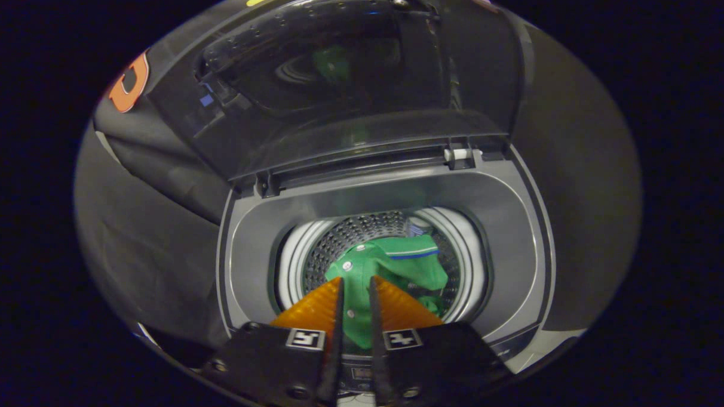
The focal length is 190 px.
Point x=332, y=107 and point x=232, y=148: which one is nearer to the camera?
Point x=332, y=107
Depth to point x=203, y=219, please.
Approx. 66.4 cm
How far is point x=348, y=143 located from point x=332, y=107?
Approx. 5.0 cm
what depth is point x=416, y=108 at
Approx. 16.0 cm
Point x=390, y=130 is how far from the camera?
Approx. 18.1 cm
